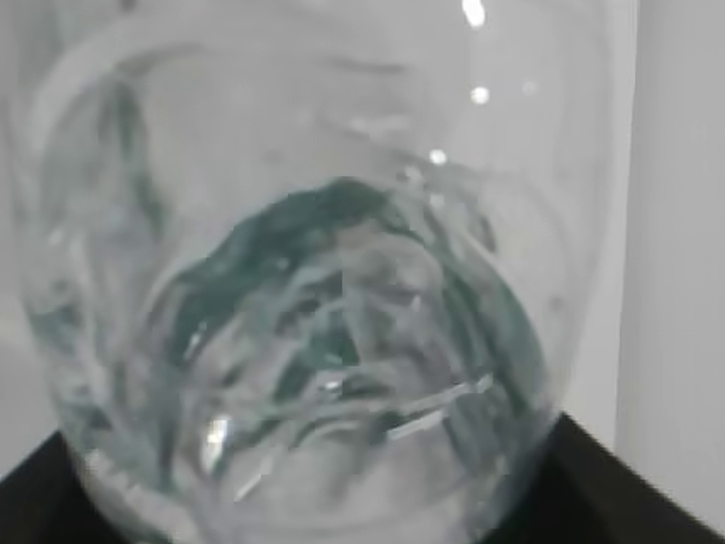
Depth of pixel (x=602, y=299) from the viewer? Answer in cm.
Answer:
Estimated at 45.7 centimetres.
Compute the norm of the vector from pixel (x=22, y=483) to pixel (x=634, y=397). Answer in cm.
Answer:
Best guess: 39.1 centimetres.
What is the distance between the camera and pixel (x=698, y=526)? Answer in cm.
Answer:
8.8 centimetres, roughly.
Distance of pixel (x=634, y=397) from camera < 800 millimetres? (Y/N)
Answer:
Y
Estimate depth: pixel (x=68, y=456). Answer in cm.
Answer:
Depth: 9.6 centimetres.
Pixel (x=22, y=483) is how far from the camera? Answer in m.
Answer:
It's about 0.090 metres away.
